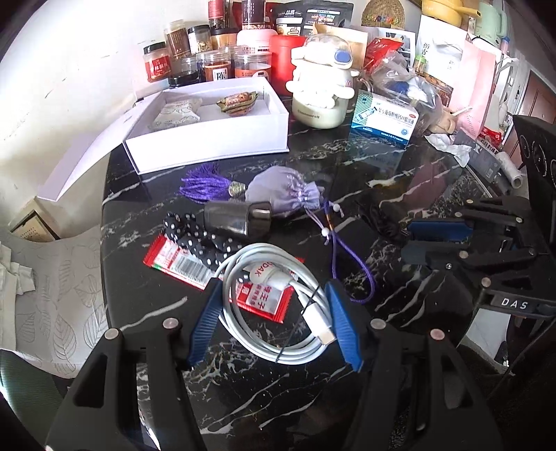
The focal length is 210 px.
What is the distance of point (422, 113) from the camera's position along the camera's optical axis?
0.302 m

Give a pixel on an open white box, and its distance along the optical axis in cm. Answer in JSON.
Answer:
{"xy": [208, 138], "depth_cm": 25.1}

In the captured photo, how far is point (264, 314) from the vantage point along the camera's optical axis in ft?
0.512

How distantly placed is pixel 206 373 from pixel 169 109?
387 mm

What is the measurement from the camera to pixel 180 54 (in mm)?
386

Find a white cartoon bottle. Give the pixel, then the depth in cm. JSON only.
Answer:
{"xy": [323, 86], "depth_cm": 25.9}

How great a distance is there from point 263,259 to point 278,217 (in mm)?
90

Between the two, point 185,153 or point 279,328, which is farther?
point 185,153

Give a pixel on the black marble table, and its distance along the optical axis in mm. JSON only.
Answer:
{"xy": [399, 194], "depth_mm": 251}

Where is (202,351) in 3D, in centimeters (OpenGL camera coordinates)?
(-3.0, -5.3, -7.3)

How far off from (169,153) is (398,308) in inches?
12.73

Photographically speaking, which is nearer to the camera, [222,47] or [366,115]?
[366,115]

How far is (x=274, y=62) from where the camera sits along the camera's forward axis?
386mm

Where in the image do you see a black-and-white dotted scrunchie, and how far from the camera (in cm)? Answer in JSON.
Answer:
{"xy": [201, 236], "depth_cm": 16.6}

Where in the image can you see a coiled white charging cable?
(278, 312)

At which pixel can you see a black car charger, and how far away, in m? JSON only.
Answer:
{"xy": [240, 218], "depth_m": 0.165}

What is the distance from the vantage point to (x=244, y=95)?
0.329 metres

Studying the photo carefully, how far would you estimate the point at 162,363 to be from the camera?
0.052 meters

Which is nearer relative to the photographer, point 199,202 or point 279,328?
point 279,328

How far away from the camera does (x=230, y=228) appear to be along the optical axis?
167mm

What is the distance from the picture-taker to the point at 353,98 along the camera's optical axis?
353 mm

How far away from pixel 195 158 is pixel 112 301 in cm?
21.1

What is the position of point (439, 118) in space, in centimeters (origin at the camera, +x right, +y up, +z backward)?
(35.5, 22.8, -31.7)
